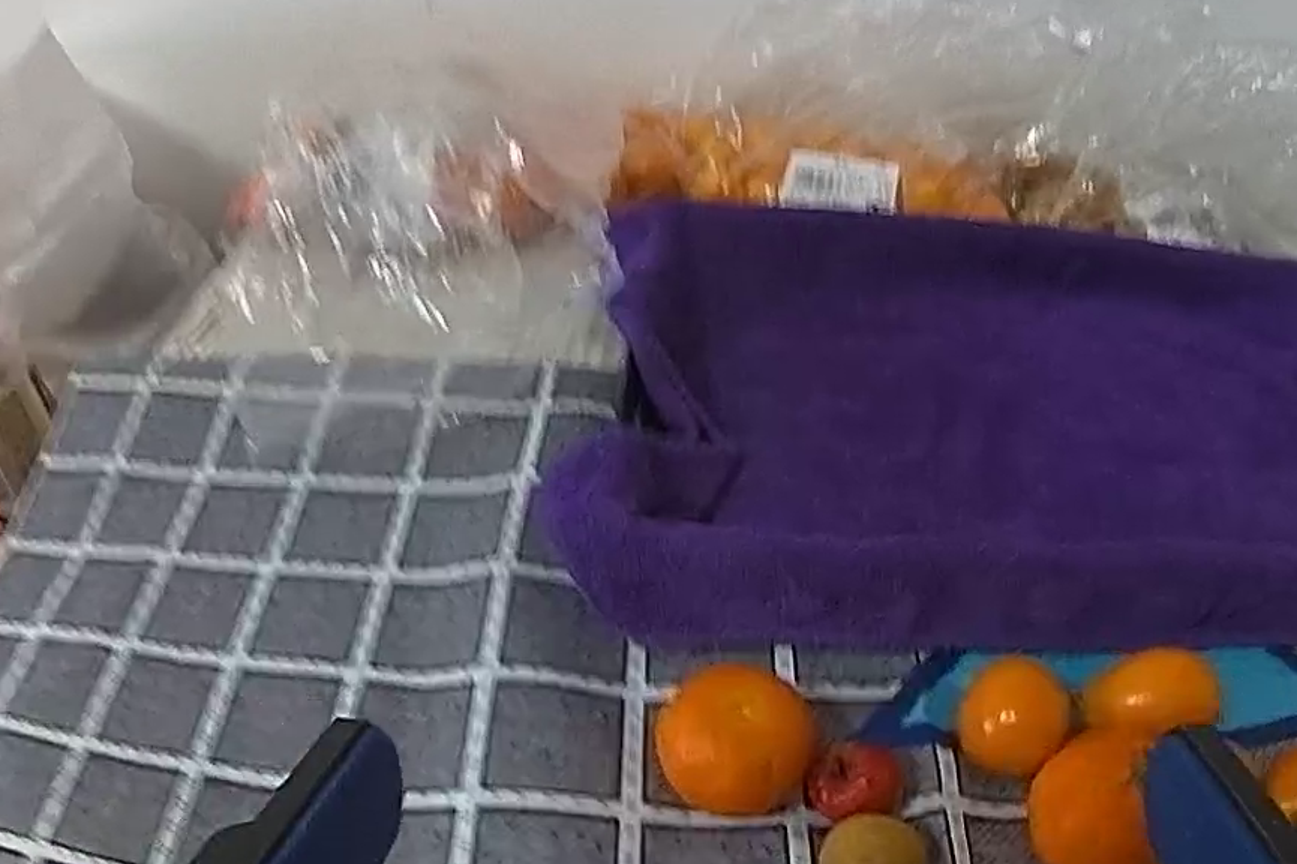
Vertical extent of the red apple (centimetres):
1.6
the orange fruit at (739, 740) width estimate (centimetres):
4.0
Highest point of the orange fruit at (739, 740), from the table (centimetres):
2.5
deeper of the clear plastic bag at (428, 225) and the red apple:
clear plastic bag
